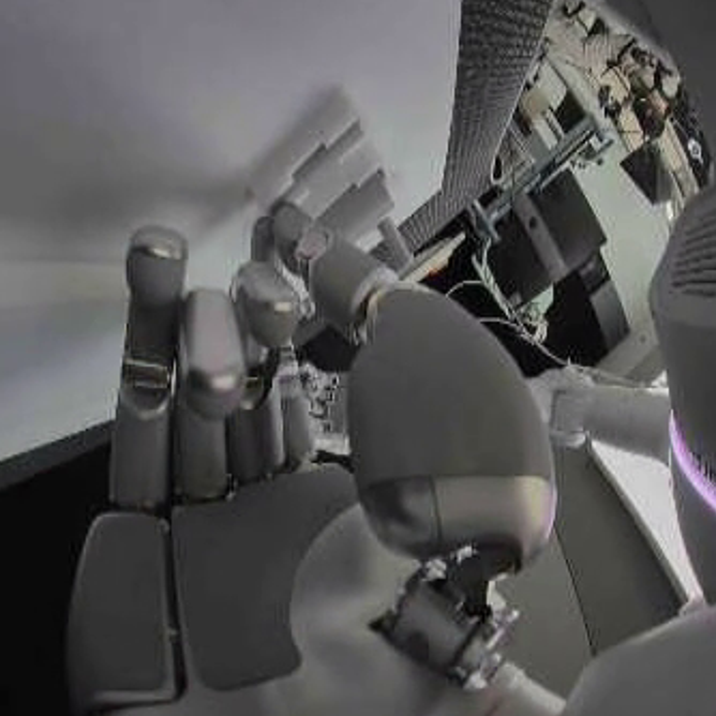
point 444,84 observed depth - 13.0 centimetres
point 269,9 observed depth - 4.9 centimetres
point 468,103 observed depth - 18.0 centimetres
point 215,213 observed depth - 10.7 centimetres
point 532,273 observed depth - 111.7 centimetres
point 194,13 observed depth - 3.8 centimetres
